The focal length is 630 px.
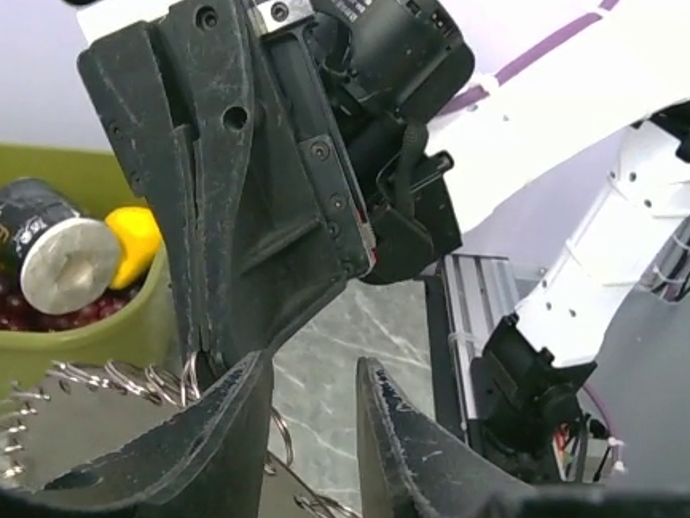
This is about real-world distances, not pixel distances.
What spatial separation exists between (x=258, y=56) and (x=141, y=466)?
0.478ft

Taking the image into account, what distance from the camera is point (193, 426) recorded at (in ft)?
0.319

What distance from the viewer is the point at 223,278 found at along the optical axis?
0.512ft

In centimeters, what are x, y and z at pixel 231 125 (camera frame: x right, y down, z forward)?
(-3.3, -3.9, 18.4)

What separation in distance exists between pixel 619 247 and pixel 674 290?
43.5 centimetres

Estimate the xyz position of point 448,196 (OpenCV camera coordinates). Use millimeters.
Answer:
(55, -33, 336)

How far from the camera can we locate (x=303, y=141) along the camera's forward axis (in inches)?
8.22

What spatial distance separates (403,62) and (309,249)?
0.118m

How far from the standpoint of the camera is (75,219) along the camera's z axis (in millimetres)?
572

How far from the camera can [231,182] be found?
0.562ft

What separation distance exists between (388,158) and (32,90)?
57.8 centimetres

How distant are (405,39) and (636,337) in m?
0.615

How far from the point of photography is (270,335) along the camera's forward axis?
0.566 ft

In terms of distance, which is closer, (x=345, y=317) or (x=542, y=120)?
(x=542, y=120)

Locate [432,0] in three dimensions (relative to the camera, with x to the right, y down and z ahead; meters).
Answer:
(0.038, -0.110, 0.274)

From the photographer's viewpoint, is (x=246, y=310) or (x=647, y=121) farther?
(x=647, y=121)

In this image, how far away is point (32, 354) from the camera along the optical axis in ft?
1.528

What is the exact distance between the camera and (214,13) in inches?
7.50

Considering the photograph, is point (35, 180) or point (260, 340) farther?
point (35, 180)

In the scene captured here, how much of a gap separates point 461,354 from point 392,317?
9.3cm

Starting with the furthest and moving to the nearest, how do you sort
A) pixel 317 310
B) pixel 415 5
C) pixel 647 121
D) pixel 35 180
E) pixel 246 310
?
pixel 35 180 → pixel 647 121 → pixel 415 5 → pixel 317 310 → pixel 246 310

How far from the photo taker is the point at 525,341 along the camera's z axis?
52.8 cm

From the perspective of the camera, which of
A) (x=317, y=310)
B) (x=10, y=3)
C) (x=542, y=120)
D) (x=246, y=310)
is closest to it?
(x=246, y=310)
